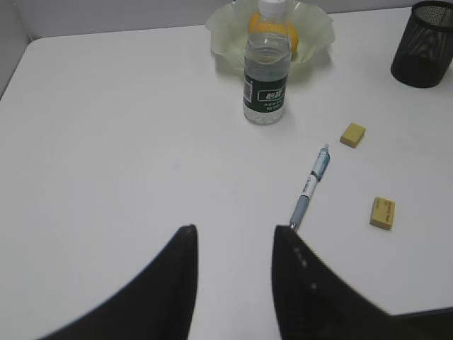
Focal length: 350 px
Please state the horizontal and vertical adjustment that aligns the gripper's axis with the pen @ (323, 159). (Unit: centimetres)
11.9 right, 9.0 down
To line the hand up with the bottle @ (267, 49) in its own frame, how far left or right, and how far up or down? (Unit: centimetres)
4.5 right, 4.2 up
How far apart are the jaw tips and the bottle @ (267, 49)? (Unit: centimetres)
34.3
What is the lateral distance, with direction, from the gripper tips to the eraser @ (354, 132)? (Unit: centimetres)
16.8 right
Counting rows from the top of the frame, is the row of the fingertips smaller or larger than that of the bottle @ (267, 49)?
Larger.
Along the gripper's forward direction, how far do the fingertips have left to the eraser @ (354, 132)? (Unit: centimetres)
35.1
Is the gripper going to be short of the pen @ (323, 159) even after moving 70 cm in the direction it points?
No.
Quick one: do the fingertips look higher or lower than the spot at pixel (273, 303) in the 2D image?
Higher.
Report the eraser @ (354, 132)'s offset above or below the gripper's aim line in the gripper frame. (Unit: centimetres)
6.5 down
